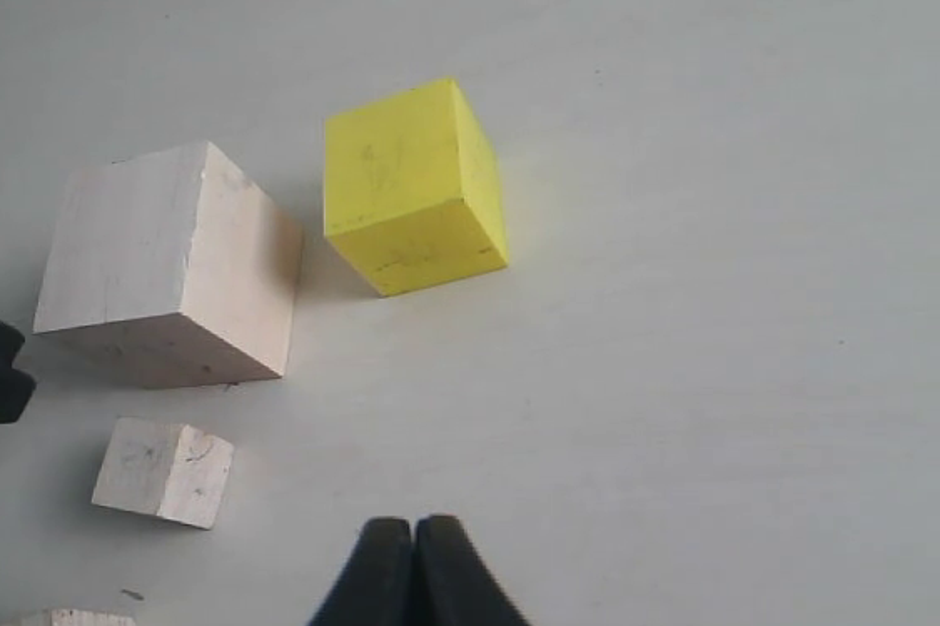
To move the large cube seen at <174, 257> onto the spot of the yellow cube seen at <411, 169> by the shortest path, which way does it go in the image, left or right?
Right.
A bar sliding in from the left side of the image would reach which one last, the yellow cube seen at <411, 169> or the large cube seen at <174, 257>?
The yellow cube.
